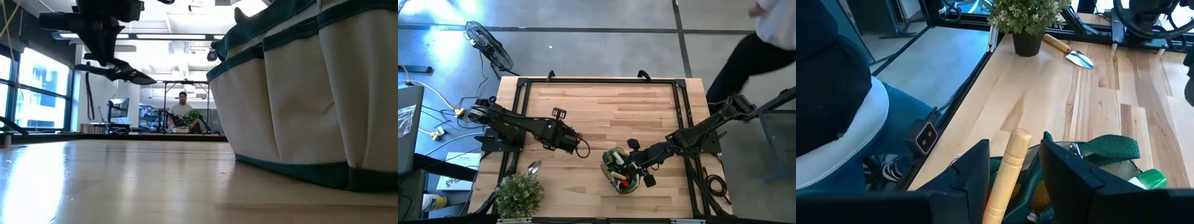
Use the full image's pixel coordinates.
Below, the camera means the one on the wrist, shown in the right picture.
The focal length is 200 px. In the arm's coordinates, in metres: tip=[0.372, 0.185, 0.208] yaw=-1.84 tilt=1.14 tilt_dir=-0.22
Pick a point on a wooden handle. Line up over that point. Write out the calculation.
Wooden handle: at (1007, 162)
Where the gripper would land: (1022, 209)
Error right in the image ≈ -0.009 m
Error up in the image ≈ 0.016 m
Image right, in the arm's axes = (cos(yaw), sin(yaw)) = (cos(-1.84), sin(-1.84)) = (-0.266, -0.964)
Image up, in the arm's axes = (-sin(yaw), cos(yaw)) = (0.964, -0.266)
Move = error right × image right + error up × image up = -0.009 × (-0.266, -0.964) + 0.016 × (0.964, -0.266) = (0.018, 0.004) m
New position = tip + move = (0.372, 0.185) + (0.018, 0.004) = (0.390, 0.189) m
Length of the move = √(0.018² + 0.004²) = 0.018 m
Already lined up (within 0.02 m)? 0.018 < 0.02, so yes
